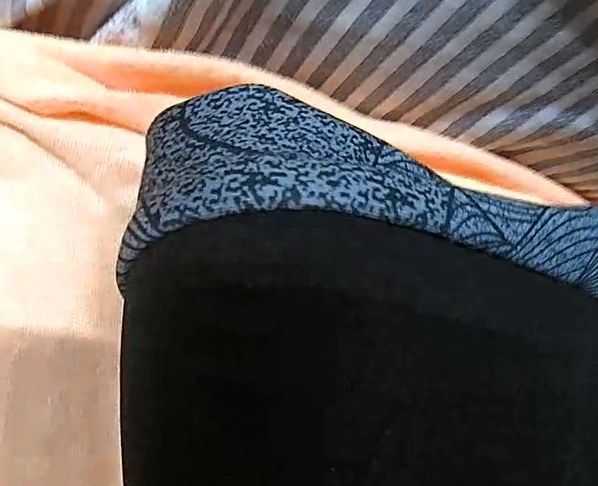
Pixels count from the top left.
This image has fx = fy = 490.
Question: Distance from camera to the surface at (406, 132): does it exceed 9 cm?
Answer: yes

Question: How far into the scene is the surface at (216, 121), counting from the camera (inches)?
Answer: 4.4 in

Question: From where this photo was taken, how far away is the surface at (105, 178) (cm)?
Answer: 17.5 cm

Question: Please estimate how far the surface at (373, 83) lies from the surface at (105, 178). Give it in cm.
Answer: 11.3 cm

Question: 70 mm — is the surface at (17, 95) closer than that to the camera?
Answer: no

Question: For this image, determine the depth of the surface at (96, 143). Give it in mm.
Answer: 172 mm

